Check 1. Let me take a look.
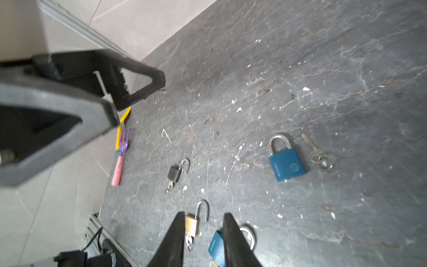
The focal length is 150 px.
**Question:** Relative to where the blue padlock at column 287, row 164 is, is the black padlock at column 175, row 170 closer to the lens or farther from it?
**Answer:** farther

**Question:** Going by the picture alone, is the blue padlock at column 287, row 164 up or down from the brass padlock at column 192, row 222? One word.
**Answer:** up

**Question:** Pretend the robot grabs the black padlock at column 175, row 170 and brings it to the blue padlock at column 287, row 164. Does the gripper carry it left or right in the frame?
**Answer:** right

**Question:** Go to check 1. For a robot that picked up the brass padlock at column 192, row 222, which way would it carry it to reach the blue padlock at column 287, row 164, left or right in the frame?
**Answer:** right

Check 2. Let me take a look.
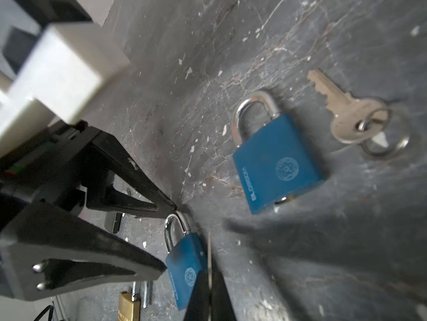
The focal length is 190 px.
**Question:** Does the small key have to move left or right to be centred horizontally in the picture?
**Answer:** left

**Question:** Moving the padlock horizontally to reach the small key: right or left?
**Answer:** right

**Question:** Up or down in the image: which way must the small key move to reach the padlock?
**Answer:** down

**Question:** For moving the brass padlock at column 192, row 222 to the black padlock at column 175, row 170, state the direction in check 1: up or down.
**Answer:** up

